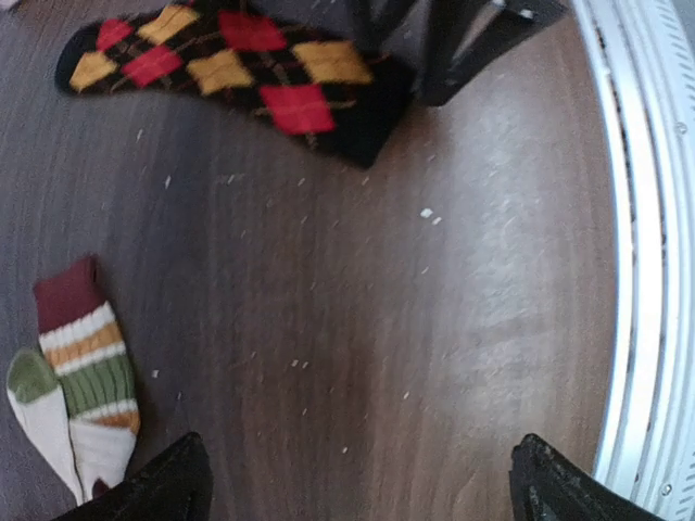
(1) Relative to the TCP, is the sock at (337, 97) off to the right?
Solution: Nope.
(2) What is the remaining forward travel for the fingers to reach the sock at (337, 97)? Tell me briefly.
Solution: It's 16cm.
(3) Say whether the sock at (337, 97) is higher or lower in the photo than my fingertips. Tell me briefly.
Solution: In the photo, the sock at (337, 97) appears higher than the fingertips.
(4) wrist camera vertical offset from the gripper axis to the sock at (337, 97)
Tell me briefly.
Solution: A correction of 10cm up.
